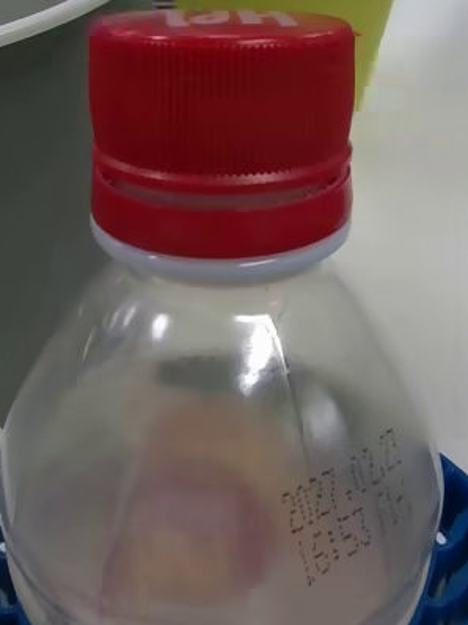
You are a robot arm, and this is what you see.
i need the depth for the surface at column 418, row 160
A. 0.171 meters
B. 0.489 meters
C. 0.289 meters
B

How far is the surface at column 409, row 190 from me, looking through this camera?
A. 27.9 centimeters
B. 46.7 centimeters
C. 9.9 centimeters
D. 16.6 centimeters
B

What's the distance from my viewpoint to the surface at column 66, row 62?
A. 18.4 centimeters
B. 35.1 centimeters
A

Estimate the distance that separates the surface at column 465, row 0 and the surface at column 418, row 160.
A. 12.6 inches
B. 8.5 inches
A

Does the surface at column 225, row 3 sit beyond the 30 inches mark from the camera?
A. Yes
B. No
B

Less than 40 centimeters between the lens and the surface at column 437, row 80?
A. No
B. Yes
A

